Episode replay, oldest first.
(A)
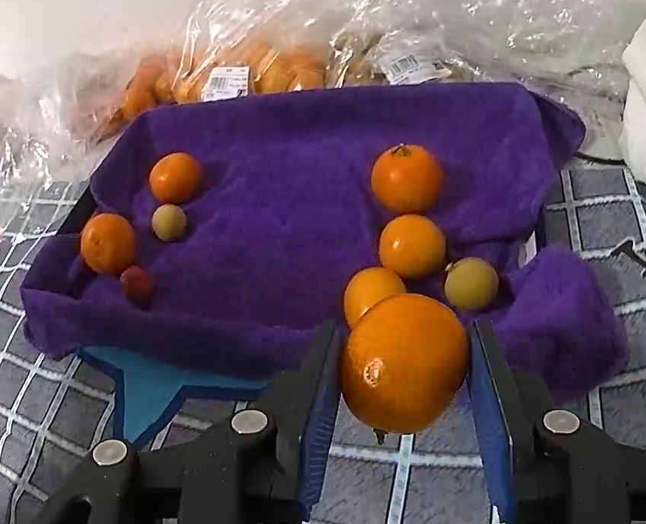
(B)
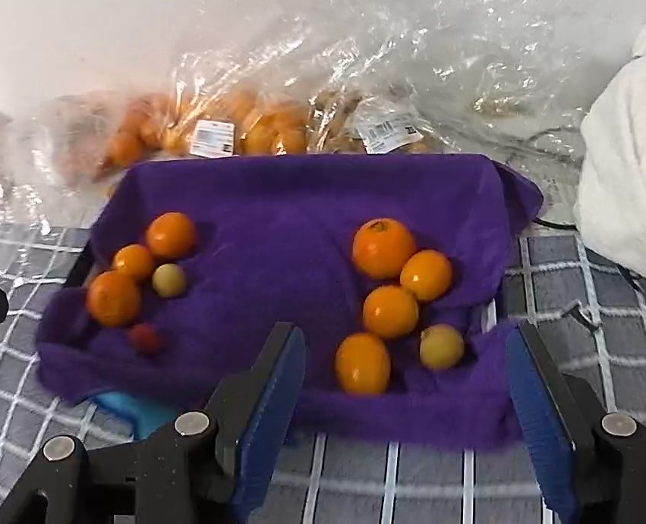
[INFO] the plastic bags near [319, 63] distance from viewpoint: 43.6 centimetres
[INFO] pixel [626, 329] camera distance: 25.7 centimetres
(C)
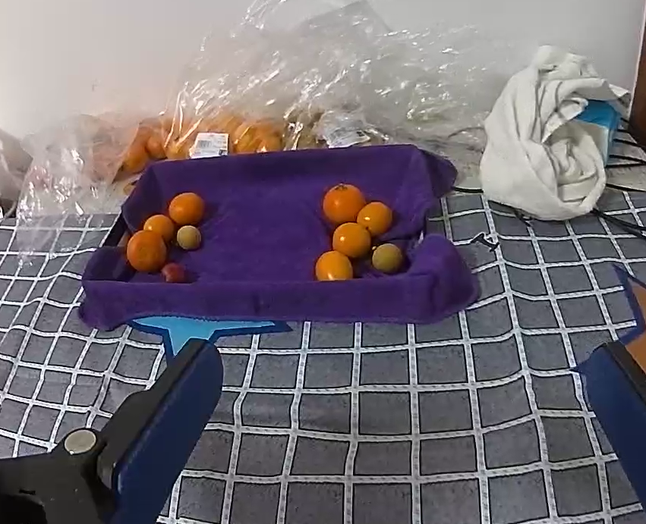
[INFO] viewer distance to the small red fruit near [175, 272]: 42.9 centimetres
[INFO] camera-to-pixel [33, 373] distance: 38.0 centimetres
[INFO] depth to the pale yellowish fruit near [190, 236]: 46.6 centimetres
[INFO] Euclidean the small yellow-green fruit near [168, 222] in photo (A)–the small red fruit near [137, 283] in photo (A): 5.0 centimetres
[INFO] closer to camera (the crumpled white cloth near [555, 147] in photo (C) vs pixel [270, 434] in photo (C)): pixel [270, 434] in photo (C)
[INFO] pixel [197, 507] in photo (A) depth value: 6.1 centimetres
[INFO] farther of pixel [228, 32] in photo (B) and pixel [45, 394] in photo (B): pixel [228, 32] in photo (B)
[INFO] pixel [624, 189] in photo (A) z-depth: 24.1 centimetres
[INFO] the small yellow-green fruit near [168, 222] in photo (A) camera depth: 30.7 centimetres
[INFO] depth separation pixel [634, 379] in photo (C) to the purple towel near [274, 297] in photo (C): 30.3 centimetres
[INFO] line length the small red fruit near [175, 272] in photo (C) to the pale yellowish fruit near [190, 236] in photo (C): 5.2 centimetres
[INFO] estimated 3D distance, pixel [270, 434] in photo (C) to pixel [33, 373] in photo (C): 25.0 centimetres
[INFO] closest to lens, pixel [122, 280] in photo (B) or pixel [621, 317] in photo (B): pixel [621, 317] in photo (B)
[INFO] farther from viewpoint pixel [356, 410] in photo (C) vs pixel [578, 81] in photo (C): pixel [578, 81] in photo (C)
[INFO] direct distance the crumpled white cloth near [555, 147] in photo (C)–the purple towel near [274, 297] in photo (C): 31.6 centimetres
